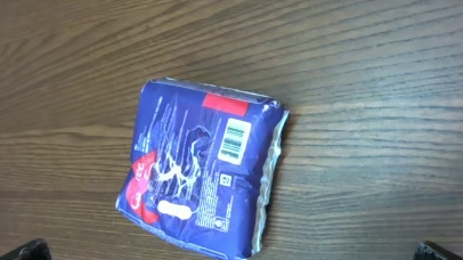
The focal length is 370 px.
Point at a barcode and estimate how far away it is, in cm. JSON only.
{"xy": [236, 133], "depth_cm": 28.4}
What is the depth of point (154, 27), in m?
0.396
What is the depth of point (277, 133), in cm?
29.8
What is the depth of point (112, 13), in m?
0.423
